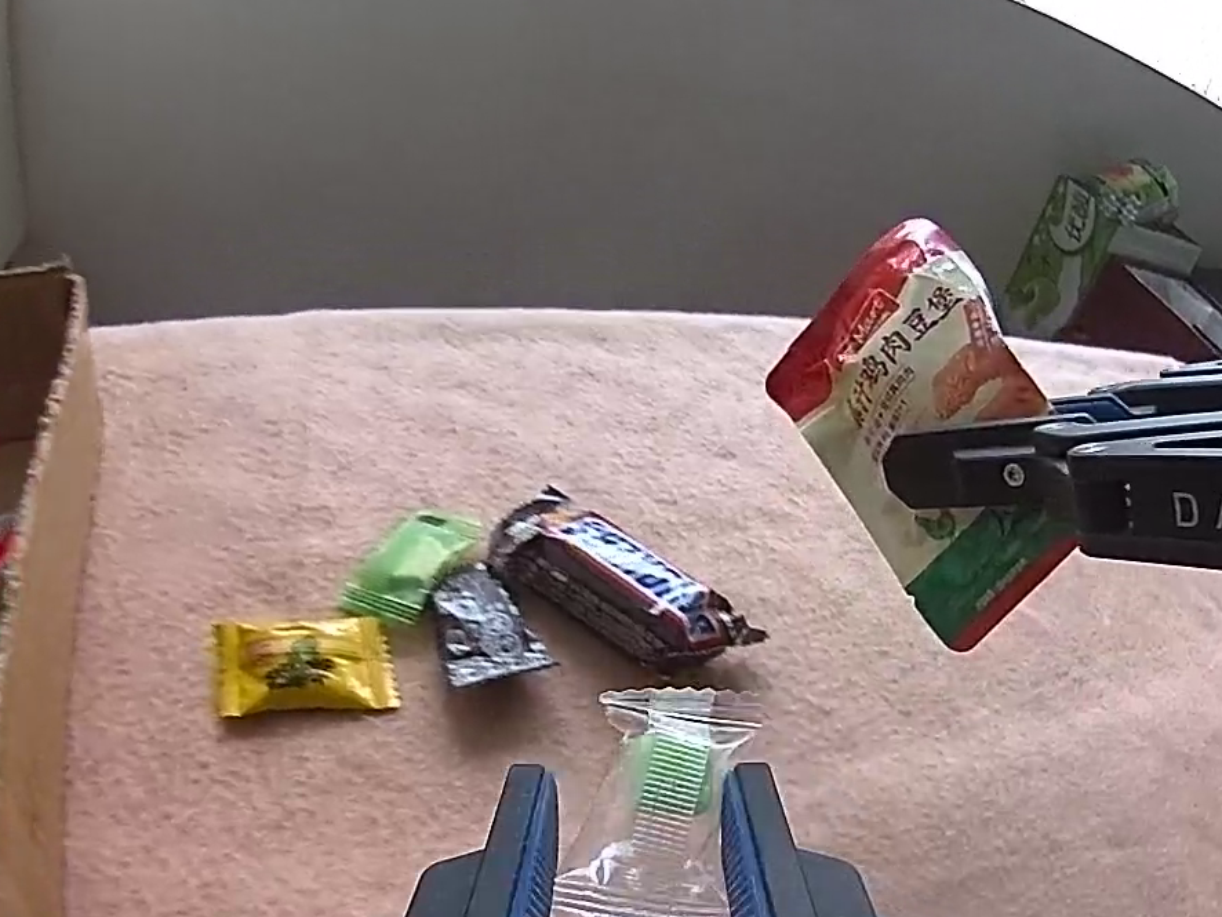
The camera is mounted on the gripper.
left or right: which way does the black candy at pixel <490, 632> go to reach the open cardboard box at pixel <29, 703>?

left

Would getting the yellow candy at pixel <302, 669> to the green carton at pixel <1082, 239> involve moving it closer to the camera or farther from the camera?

farther

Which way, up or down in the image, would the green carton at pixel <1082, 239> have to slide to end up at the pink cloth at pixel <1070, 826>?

down

